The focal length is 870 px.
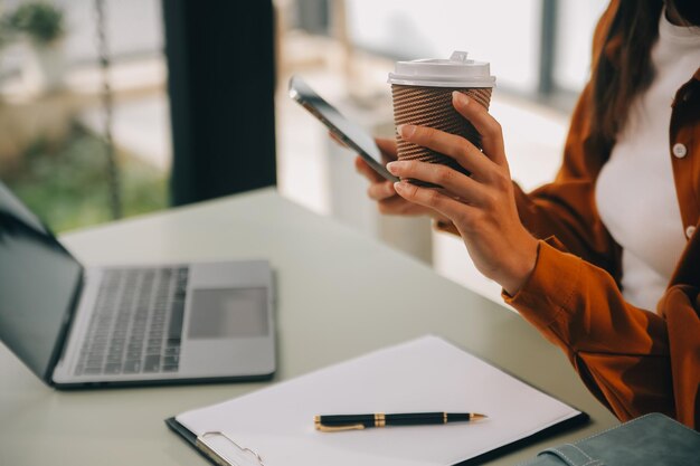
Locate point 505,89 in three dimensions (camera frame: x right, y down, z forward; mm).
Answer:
(824, -756, 4598)

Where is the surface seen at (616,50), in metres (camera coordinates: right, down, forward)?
(0.36, -0.25, 1.19)

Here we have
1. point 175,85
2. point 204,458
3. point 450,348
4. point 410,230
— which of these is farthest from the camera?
point 410,230

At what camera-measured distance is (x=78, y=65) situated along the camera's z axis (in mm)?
2617

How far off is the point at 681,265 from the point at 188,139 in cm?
147

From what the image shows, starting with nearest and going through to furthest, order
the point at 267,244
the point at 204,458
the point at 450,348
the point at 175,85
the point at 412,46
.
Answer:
the point at 204,458
the point at 450,348
the point at 267,244
the point at 175,85
the point at 412,46

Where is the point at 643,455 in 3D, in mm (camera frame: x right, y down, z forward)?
(237, 180, 704)

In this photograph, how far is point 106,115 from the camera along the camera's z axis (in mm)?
2240

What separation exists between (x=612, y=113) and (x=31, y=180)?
75.7 inches

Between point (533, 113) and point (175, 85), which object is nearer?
point (175, 85)

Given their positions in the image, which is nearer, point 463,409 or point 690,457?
point 690,457

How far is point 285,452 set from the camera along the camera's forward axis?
0.84 metres

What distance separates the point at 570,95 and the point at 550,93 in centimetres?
11

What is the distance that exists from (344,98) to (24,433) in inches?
90.6

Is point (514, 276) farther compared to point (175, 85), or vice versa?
point (175, 85)

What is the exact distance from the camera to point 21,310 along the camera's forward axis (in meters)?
1.00

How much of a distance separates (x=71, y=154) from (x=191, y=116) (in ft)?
2.20

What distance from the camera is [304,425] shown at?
0.89m

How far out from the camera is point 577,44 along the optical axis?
168 inches

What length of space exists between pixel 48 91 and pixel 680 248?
2072 mm

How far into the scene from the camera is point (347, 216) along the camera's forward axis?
287 centimetres

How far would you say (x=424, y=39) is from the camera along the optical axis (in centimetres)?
489

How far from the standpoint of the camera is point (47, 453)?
0.89 metres
